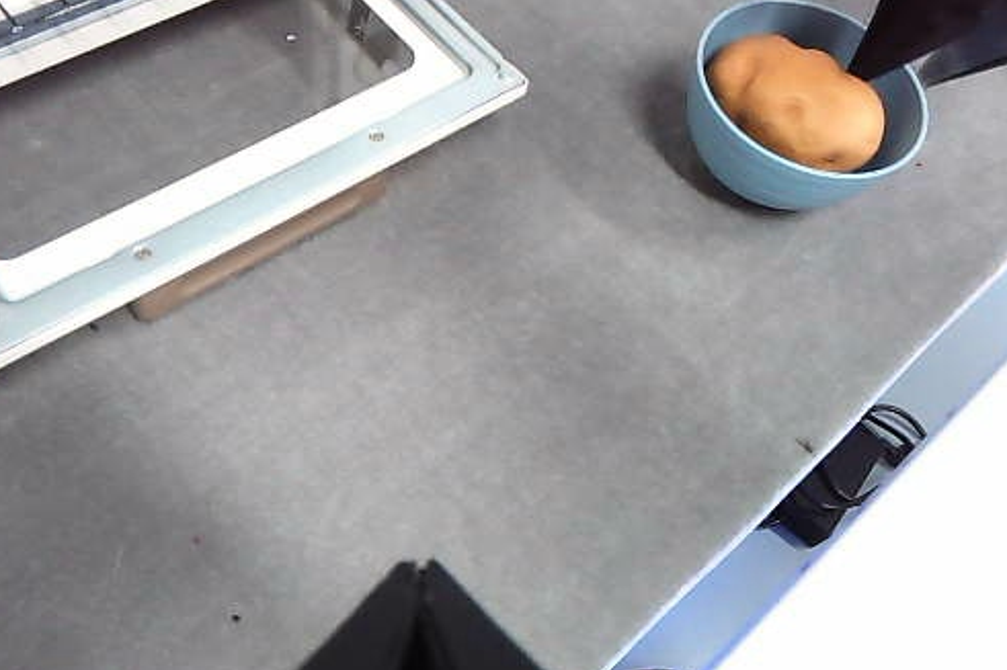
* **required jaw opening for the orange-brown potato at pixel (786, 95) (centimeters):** 6
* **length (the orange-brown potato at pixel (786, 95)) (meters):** 0.09
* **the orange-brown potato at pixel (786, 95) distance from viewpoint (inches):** 18
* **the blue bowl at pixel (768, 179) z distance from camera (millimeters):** 456
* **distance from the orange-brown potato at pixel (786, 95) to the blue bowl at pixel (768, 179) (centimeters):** 4
